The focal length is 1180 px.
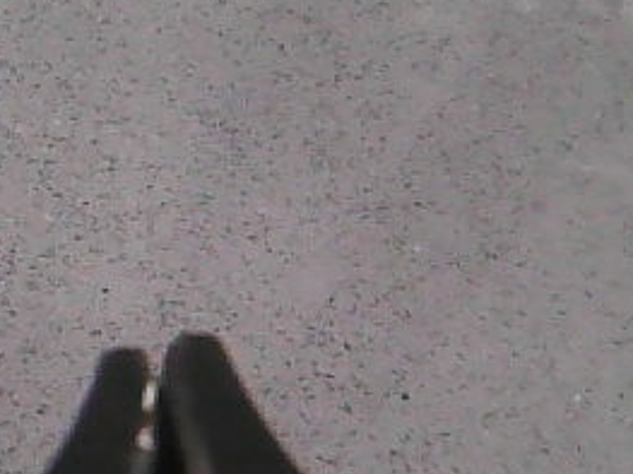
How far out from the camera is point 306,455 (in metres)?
0.43

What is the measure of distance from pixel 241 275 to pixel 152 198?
0.153 ft

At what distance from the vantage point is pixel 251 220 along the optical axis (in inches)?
18.82

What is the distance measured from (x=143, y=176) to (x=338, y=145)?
0.09 metres

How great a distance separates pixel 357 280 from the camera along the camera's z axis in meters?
0.48

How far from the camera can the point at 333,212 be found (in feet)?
1.63

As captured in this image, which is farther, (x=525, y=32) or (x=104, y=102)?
(x=525, y=32)

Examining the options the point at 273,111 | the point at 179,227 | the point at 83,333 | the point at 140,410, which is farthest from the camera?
the point at 273,111

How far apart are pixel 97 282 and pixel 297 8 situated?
7.66 inches

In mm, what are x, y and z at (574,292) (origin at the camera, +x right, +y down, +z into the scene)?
(105, 22, 516)

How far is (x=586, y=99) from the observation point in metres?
0.59

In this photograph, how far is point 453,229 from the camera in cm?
51.4

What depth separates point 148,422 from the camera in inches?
3.79

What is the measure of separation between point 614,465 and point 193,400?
0.40m

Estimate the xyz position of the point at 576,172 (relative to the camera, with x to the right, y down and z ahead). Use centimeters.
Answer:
(11.7, -3.1, 56.2)

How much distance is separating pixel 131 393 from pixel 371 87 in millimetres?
457

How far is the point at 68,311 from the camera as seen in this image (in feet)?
1.39

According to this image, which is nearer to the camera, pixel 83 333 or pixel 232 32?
pixel 83 333

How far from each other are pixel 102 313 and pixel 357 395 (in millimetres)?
98

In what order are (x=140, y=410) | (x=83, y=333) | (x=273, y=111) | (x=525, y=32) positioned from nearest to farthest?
(x=140, y=410), (x=83, y=333), (x=273, y=111), (x=525, y=32)

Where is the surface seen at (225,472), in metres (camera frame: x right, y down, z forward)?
(-0.007, 0.017, 0.089)

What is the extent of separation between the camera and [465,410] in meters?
0.46
